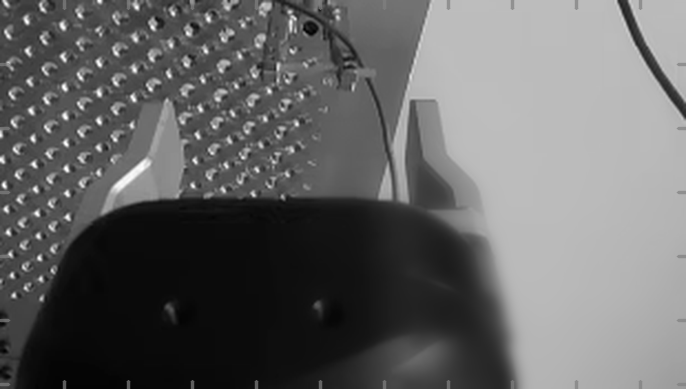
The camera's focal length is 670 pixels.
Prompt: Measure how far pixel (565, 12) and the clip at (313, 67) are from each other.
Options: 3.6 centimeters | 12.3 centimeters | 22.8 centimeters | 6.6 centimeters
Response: 22.8 centimeters

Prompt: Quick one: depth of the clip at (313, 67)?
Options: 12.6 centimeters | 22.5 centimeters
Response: 22.5 centimeters

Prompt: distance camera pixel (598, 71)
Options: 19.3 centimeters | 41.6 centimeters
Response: 41.6 centimeters

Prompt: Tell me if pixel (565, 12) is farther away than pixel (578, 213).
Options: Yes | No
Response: No

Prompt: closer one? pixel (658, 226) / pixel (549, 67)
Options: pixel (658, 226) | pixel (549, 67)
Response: pixel (549, 67)

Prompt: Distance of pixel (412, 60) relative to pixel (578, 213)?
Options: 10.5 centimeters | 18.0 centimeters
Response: 18.0 centimeters

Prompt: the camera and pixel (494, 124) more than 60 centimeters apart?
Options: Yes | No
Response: No

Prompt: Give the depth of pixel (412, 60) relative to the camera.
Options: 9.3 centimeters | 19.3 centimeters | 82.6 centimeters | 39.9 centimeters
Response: 39.9 centimeters

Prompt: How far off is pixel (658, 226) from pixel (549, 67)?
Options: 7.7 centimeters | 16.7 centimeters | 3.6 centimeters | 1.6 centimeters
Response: 16.7 centimeters

